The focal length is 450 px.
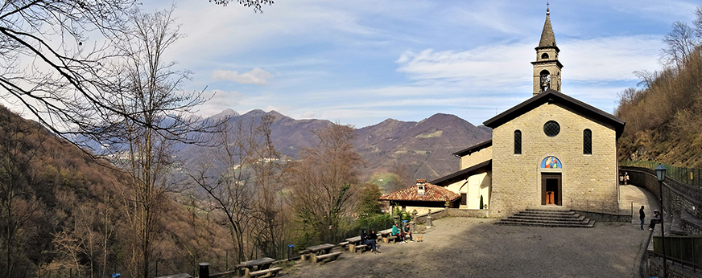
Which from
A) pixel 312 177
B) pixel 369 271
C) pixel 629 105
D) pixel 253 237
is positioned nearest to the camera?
pixel 369 271

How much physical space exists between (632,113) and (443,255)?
2430 inches

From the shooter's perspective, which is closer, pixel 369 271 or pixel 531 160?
pixel 369 271

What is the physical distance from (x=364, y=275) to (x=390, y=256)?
3.00 metres

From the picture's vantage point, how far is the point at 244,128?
29220 millimetres

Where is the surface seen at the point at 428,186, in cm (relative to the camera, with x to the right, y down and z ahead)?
(507, 308, 2957)

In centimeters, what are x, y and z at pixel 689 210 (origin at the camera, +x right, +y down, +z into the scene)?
(1474, 311, 1980)

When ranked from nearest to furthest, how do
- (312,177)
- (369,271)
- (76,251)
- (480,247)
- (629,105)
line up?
(369,271)
(480,247)
(76,251)
(312,177)
(629,105)

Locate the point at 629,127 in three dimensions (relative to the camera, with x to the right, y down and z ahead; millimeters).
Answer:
(39559, -1647, 64486)

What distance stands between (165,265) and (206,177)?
660 cm

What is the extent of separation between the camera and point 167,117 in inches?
316

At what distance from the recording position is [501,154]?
2759 cm

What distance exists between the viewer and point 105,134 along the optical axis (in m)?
6.13

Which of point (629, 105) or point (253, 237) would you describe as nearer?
point (253, 237)

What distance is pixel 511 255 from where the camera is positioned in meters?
17.4

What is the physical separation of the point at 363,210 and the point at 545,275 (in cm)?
2022

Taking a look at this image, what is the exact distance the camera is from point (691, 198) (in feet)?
65.5

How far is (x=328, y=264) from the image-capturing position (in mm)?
16364

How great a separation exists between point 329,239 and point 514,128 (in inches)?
542

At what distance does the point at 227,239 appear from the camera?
37.2 meters

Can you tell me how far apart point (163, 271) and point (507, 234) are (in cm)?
1982

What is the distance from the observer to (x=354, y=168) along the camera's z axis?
142 ft
